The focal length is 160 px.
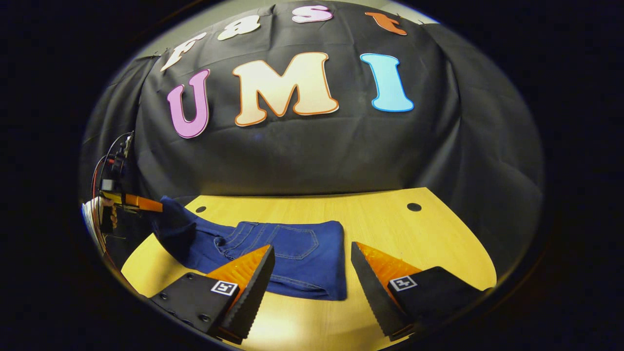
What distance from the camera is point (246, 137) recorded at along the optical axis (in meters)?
0.533

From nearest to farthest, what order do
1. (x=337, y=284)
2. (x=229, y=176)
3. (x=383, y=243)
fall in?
(x=337, y=284)
(x=383, y=243)
(x=229, y=176)

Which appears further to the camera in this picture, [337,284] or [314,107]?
[314,107]

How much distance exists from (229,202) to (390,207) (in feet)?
2.259

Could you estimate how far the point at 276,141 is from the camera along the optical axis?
540mm

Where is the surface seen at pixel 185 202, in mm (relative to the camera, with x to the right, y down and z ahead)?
(-771, 160, 696)

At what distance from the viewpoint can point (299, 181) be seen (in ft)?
2.039

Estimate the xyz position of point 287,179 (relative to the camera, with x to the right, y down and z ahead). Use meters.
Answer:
(-0.102, 0.002, 0.620)

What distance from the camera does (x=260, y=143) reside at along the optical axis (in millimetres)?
545

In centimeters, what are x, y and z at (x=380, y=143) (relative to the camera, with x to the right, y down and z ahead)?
(24.5, -15.0, 51.8)

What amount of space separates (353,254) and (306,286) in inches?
6.38

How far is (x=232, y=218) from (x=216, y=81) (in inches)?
25.68

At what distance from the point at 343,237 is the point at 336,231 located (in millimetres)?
29

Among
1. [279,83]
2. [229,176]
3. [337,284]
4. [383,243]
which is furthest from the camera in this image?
[229,176]

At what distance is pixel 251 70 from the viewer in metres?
0.422

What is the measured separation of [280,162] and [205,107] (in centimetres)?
41.5

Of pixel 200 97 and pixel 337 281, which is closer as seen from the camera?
pixel 337 281

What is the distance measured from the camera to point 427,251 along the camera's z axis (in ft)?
0.890

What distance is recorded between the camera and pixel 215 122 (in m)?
0.496

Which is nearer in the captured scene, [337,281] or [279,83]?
[337,281]

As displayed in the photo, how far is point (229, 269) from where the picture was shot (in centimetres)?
8.7

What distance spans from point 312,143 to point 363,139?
0.605 feet

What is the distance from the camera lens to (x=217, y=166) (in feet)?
1.956
